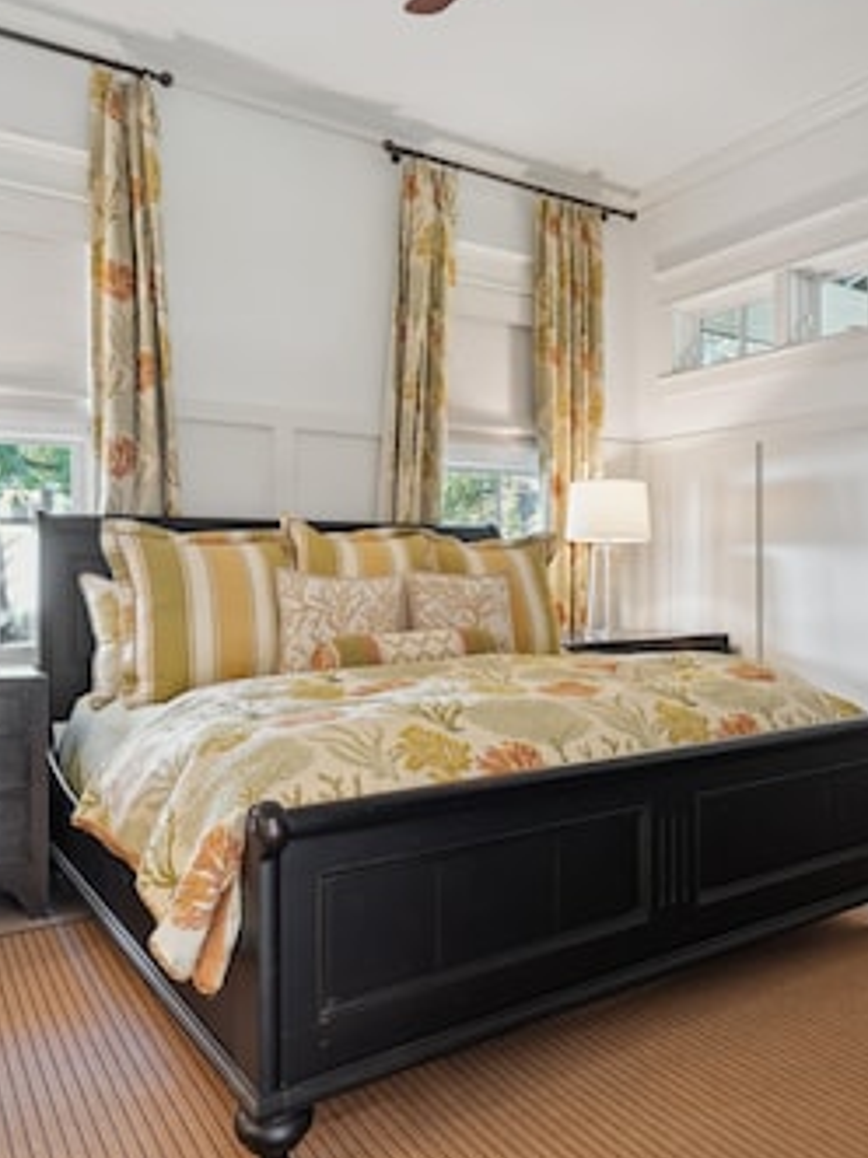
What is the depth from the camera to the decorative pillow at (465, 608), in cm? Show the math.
Edges: (406, 608), (511, 615)
Actual span across the line of sight ≈ 38.8 cm
Span in the image = √((511 − 406)² + (615 − 608)²) = 105 px
Focal length ≈ 980 px
Distance from the camera = focal length × actual span ÷ span in the image = 980 × 38.8 ÷ 105 = 362.1 cm
